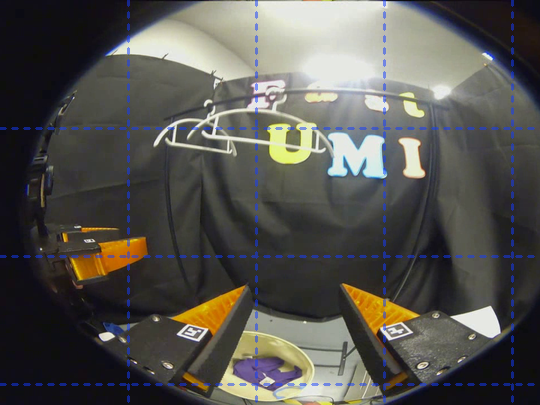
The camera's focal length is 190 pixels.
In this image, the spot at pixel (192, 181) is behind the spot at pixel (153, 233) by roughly 25 centimetres.
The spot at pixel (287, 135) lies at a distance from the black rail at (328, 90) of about 74 centimetres.
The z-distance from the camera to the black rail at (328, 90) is 35 centimetres.
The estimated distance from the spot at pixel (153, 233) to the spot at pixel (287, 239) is 79 centimetres.
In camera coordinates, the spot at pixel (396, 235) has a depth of 86 centimetres.
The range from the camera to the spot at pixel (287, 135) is 108 centimetres.
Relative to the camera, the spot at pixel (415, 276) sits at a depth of 84 centimetres.
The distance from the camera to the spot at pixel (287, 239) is 101 centimetres.
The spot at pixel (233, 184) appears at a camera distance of 113 centimetres.
